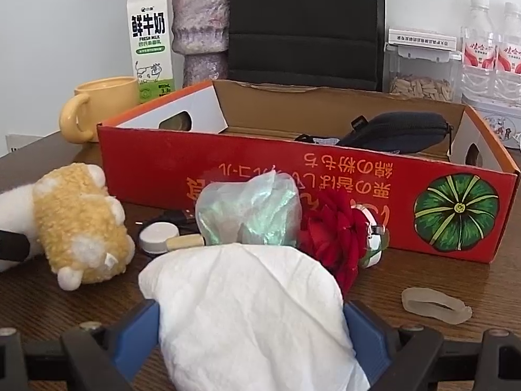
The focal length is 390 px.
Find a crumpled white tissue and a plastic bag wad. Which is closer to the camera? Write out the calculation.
Crumpled white tissue: pixel (252, 309), depth ≈ 13.6 cm
Plastic bag wad: pixel (247, 214), depth ≈ 21.8 cm
Compare the depths: 13.6 < 21.8
Closer to the camera: crumpled white tissue
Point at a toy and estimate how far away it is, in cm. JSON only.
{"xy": [78, 224], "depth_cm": 21.5}
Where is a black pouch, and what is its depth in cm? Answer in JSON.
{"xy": [400, 134], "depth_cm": 28.3}
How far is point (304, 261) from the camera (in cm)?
15.2
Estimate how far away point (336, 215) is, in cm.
21.6
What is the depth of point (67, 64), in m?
0.94
